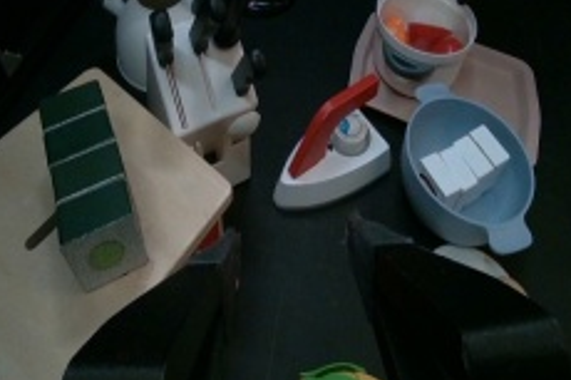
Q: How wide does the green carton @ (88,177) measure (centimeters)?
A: 4.5 centimeters
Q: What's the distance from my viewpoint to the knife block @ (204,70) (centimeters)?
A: 35.2 centimeters
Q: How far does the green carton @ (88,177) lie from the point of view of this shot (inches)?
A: 10.3 inches
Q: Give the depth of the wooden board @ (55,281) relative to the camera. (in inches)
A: 10.4 inches
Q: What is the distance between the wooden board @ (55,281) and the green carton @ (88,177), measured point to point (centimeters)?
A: 5.9 centimeters
